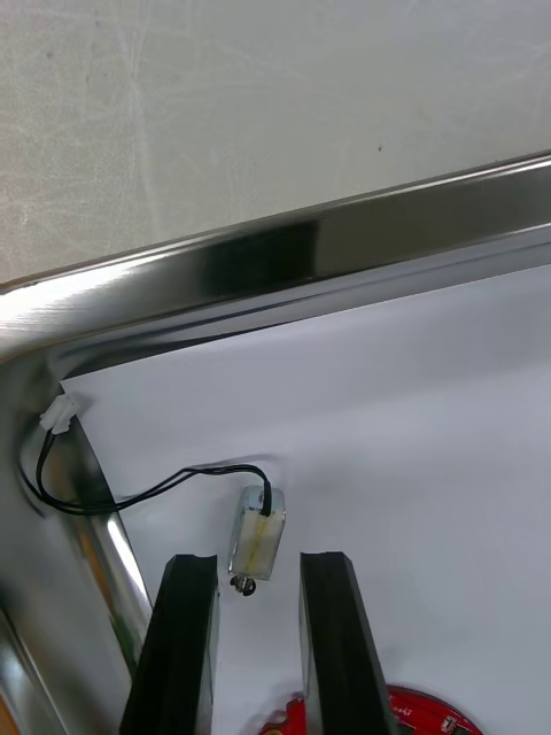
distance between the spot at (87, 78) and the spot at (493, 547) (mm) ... 155
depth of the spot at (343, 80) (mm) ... 95
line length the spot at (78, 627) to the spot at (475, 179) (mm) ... 131
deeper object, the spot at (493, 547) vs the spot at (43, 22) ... spot at (493, 547)
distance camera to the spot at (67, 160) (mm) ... 99
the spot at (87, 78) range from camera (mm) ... 94
